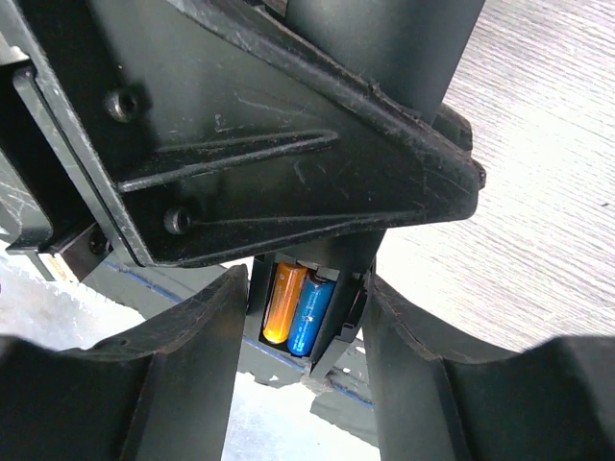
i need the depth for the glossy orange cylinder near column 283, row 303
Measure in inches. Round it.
around 5 inches
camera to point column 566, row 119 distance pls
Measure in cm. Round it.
around 20 centimeters
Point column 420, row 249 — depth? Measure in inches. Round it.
around 10 inches
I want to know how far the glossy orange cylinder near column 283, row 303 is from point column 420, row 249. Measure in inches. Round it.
around 6 inches
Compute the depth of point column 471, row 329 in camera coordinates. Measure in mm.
around 273 millimeters
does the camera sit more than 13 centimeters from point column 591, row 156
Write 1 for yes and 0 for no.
1
